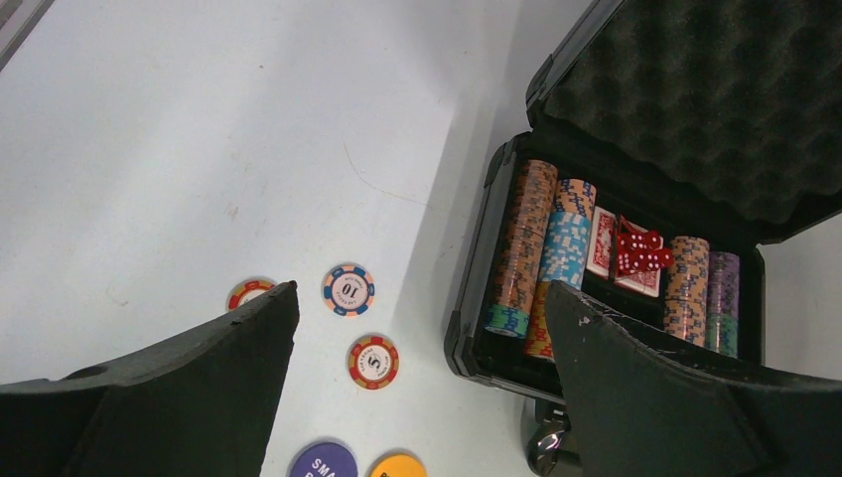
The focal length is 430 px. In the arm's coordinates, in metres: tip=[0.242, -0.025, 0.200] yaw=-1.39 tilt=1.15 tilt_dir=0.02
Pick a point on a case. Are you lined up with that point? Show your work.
Case: pixel (685, 93)
Where the gripper would land if lowered straight down: (335, 325)
Error right in the picture ≈ 0.256 m
Error up in the picture ≈ 0.183 m
Picture right, in the arm's axes = (cos(yaw), sin(yaw)) = (cos(-1.39), sin(-1.39)) = (0.180, -0.984)
Picture up, in the arm's axes = (-sin(yaw), cos(yaw)) = (0.984, 0.180)
Move = error right × picture right + error up × picture up = 0.256 × (0.180, -0.984) + 0.183 × (0.984, 0.180) = (0.226, -0.219) m
Goal = tip + move = (0.242, -0.025) + (0.226, -0.219) = (0.468, -0.244) m
Length of the move = √(0.226² + (-0.219)²) = 0.315 m
Lined up (within 0.02 m)? 0.315 ≥ 0.02, so no
